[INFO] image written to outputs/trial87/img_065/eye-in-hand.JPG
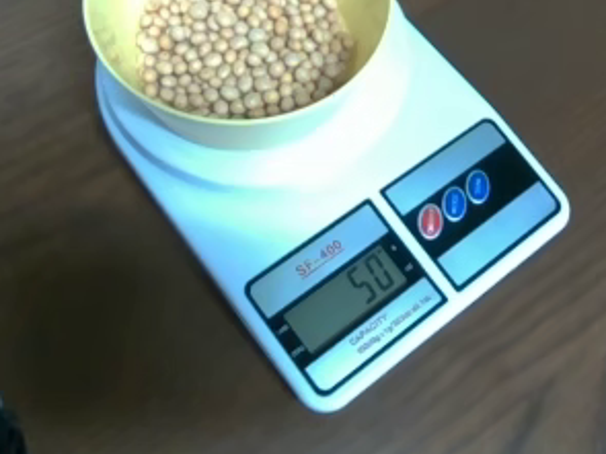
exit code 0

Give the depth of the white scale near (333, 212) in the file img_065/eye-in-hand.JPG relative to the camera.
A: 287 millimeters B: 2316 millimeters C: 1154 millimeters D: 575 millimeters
A
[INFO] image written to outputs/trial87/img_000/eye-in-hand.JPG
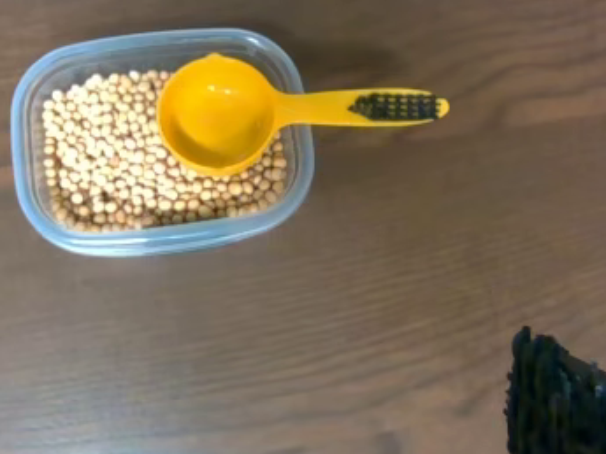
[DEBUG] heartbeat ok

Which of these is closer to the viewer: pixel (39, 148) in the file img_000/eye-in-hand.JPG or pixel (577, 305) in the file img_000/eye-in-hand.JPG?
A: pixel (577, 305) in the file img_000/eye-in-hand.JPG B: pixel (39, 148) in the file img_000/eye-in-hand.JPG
B
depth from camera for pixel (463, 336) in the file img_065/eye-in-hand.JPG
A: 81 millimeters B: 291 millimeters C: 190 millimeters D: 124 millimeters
B
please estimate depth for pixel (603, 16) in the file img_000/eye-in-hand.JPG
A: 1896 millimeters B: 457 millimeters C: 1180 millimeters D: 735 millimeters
B
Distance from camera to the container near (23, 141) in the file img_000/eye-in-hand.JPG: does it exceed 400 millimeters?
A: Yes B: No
B
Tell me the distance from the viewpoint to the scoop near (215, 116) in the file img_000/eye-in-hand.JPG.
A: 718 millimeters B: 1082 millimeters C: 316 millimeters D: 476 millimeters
C
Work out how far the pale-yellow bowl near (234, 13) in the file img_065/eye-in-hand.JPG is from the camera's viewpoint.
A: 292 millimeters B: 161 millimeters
A
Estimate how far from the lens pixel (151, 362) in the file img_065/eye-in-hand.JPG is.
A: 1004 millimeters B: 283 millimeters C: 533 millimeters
B
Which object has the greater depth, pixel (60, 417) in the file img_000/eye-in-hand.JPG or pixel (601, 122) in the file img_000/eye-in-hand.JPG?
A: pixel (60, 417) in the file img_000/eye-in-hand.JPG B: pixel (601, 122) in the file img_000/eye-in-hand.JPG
B
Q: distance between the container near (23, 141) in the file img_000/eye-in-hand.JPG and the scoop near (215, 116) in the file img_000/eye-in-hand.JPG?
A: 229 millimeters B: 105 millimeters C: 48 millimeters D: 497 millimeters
B
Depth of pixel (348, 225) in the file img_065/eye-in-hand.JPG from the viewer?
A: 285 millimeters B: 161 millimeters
A
